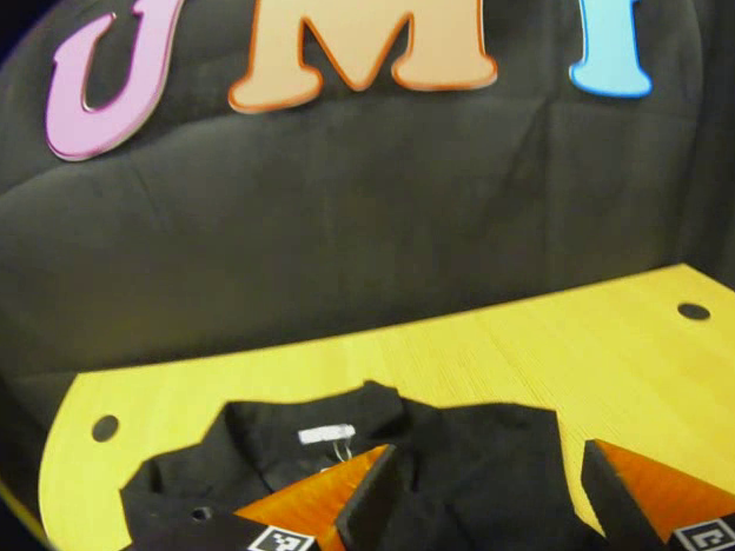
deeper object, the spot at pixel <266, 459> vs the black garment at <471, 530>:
spot at pixel <266, 459>
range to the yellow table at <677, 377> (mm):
278
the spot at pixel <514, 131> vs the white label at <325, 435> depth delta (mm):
109
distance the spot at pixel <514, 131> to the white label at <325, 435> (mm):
453
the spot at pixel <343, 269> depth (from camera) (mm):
506
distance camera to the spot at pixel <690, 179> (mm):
444
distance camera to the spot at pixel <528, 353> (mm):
384
